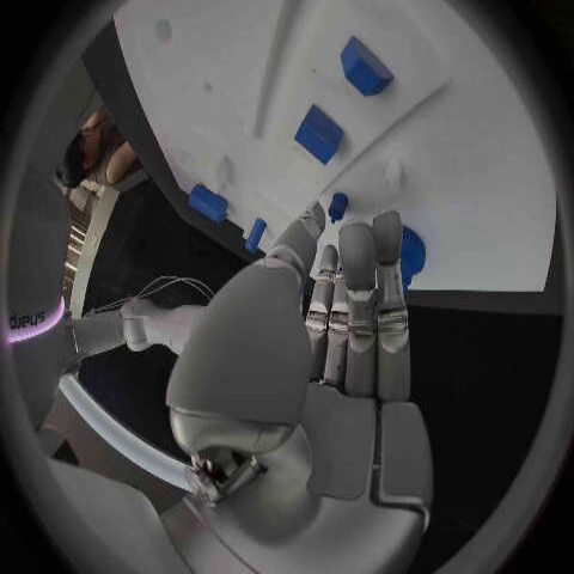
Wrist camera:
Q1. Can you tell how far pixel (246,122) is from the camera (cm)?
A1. approximately 10.2cm

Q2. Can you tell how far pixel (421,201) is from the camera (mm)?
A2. approximately 96mm

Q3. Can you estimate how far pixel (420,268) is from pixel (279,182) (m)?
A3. approximately 0.154m

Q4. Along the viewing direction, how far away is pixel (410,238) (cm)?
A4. approximately 11.3cm

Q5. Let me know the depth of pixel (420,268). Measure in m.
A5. approximately 0.122m

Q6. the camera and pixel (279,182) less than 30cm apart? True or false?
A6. true

